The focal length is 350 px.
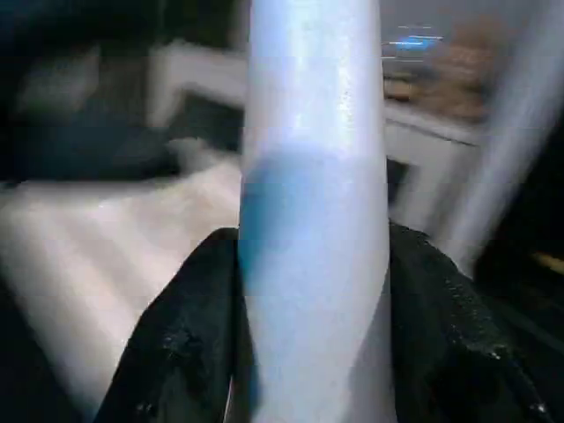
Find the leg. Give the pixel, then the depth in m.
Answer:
(312, 177), 0.087 m

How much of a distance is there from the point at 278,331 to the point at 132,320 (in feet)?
0.77

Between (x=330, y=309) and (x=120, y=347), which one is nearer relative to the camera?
(x=330, y=309)

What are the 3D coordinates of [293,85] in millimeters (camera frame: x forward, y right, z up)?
(95, 3, 36)

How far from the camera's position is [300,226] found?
0.277ft

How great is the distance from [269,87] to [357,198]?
0.131 feet

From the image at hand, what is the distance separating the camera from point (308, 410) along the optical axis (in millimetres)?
75

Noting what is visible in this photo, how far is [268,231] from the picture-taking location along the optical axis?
8.7cm

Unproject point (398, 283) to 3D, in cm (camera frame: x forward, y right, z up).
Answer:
(8.4, 2.8, -1.6)

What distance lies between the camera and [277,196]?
0.09 metres

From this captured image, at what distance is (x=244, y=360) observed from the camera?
83 mm

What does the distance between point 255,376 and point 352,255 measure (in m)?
0.04

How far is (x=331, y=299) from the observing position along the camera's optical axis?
8.0 centimetres

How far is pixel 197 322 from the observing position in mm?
68

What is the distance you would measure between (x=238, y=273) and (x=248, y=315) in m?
0.01

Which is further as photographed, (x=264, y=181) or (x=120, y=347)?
(x=120, y=347)

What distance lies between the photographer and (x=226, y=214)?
474 mm

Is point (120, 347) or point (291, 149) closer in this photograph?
point (291, 149)
